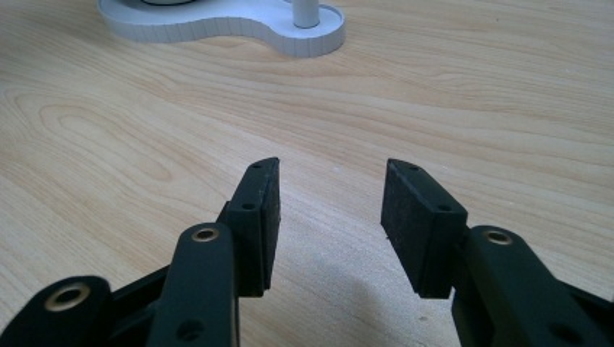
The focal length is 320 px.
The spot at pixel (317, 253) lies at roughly 133 mm from the camera.
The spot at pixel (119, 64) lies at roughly 240 mm from the camera.
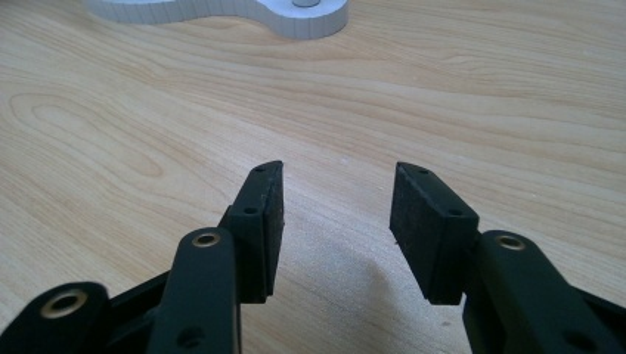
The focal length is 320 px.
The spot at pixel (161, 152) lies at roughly 159 mm from the camera.
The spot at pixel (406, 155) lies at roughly 153 mm from the camera.
